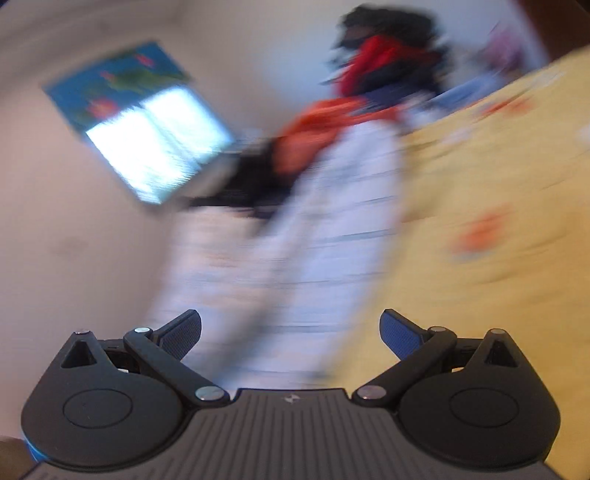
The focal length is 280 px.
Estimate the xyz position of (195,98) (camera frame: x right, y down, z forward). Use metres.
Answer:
(-0.863, -1.341, 2.140)

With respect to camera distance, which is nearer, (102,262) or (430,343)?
(430,343)

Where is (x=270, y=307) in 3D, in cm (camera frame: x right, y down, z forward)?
(-2.6, 8.1, 35.9)

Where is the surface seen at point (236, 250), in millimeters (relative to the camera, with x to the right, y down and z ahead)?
(-112, 8, 565)

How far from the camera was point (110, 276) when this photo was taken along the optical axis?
144.3 cm

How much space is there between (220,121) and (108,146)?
104.4 centimetres

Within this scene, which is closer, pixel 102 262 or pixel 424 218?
pixel 424 218

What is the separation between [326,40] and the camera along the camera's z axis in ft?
6.068

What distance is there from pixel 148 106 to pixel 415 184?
2230 mm

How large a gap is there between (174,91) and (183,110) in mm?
230

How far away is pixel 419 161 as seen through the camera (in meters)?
0.473

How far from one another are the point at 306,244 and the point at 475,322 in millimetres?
263

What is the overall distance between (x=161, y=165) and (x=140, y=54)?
48.77 inches

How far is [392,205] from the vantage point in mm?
383

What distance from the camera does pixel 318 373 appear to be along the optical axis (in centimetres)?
27.0

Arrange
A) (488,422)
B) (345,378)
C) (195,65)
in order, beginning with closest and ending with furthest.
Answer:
1. (488,422)
2. (345,378)
3. (195,65)

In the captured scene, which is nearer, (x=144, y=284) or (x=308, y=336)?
(x=308, y=336)

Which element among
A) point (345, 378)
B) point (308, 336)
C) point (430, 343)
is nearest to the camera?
point (430, 343)

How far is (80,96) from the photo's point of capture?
56.00 inches

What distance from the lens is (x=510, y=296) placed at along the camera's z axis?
0.183 metres

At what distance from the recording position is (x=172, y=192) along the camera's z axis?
1.855 metres

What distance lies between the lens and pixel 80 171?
55.68 inches

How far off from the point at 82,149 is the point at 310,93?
78.44 inches
